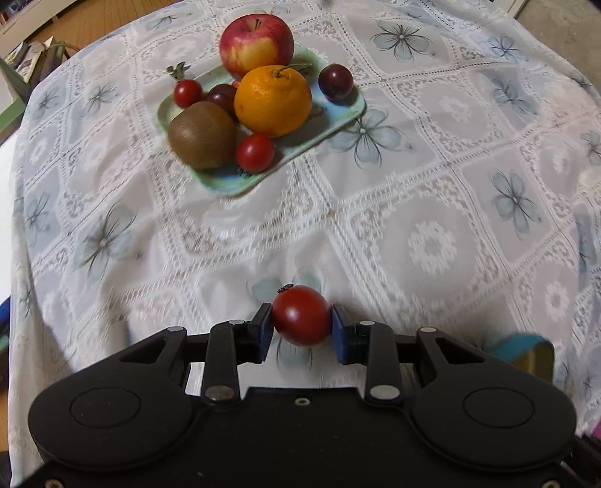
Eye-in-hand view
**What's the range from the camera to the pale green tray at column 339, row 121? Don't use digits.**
twenty-six centimetres

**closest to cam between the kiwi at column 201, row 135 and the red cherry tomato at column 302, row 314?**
the red cherry tomato

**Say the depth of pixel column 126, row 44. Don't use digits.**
twenty-nine centimetres

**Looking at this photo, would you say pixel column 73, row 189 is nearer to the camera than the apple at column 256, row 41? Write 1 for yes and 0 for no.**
0

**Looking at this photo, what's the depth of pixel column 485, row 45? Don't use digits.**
thirty-two centimetres

